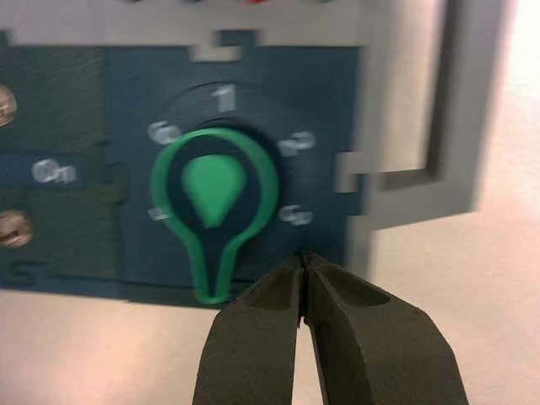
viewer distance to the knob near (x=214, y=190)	126 millimetres
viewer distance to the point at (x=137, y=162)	150 millimetres
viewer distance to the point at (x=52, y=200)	160 millimetres
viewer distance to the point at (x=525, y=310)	234 millimetres
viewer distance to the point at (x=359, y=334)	75 millimetres
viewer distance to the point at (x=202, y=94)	139 millimetres
